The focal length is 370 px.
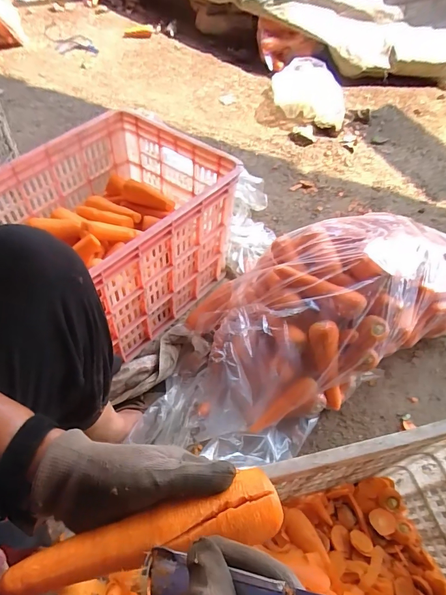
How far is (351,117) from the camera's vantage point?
140.8cm

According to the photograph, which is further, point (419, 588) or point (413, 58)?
point (413, 58)

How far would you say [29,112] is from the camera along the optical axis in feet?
4.619

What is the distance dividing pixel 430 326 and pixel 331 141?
32.18 inches

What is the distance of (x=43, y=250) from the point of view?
351mm

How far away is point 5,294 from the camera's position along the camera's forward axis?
0.325 metres

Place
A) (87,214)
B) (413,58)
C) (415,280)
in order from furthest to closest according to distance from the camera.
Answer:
(413,58)
(87,214)
(415,280)

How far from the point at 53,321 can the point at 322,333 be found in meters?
0.449

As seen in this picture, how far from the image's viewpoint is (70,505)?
9.17 inches

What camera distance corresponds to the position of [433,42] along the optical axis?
152.1 cm

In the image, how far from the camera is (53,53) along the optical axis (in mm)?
1655

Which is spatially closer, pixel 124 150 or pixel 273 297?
pixel 273 297

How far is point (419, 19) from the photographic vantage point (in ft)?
5.195

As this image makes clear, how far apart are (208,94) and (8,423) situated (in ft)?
5.052

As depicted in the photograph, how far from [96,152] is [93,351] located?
2.080 ft

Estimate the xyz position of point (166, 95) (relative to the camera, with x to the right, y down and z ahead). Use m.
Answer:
(-0.228, -0.710, 1.521)

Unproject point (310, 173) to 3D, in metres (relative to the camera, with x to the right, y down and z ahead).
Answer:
(0.251, -0.350, 1.258)

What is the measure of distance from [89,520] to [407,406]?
0.705 meters

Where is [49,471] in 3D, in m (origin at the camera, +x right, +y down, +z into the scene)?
(-0.124, 0.125, 0.233)

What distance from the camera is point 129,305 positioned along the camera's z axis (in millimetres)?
698

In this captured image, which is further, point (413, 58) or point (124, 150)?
point (413, 58)

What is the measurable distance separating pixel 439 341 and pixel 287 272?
1.372ft

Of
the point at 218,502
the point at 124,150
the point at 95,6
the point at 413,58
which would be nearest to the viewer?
the point at 218,502
